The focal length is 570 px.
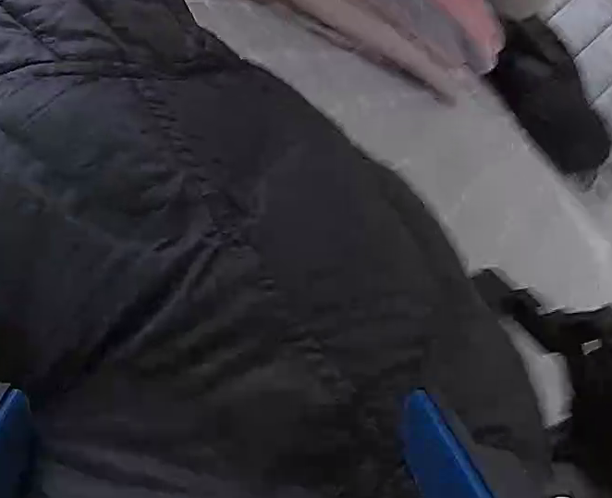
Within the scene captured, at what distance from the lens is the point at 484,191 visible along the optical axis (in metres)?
0.733

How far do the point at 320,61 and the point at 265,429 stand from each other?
0.511 meters

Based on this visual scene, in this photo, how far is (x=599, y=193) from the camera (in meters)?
1.601

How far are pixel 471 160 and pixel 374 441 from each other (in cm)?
68.4

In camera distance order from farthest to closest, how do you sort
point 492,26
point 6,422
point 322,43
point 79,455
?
point 492,26 > point 322,43 > point 79,455 > point 6,422

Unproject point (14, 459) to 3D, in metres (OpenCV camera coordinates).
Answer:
(-0.055, 0.042, 0.095)

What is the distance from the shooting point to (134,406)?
119 millimetres

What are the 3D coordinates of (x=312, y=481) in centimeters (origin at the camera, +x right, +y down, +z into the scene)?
(0.3, 5.4, 12.7)

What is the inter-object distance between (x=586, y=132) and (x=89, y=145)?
1299 mm

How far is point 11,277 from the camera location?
115mm

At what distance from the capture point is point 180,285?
0.126m

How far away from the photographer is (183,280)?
0.418 ft

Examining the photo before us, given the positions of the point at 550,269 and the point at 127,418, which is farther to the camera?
the point at 550,269

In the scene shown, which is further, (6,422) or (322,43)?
(322,43)

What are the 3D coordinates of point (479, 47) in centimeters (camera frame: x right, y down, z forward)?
(25.8, -28.5, 76.8)

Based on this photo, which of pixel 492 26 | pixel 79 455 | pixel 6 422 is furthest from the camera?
pixel 492 26

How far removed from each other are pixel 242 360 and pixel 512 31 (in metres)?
1.289

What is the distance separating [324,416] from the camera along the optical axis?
129 mm

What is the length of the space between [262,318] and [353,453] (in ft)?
0.129

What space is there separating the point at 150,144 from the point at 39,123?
0.028 m

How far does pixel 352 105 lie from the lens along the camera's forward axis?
22.29 inches

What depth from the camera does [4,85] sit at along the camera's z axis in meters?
0.130

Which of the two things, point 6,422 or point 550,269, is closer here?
point 6,422
